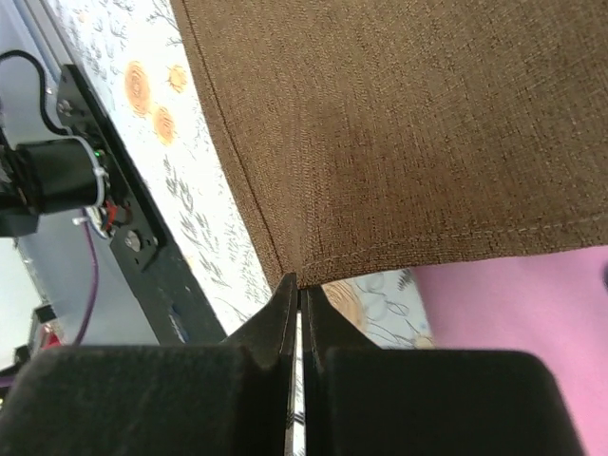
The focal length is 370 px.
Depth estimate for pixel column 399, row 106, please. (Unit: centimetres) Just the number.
14.3
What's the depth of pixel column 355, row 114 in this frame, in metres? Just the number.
0.154
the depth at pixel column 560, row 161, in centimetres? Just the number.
11.5
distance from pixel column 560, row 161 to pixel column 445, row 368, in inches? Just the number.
4.4
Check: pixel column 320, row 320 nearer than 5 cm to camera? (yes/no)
No.
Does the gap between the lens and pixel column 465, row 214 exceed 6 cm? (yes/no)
Yes.
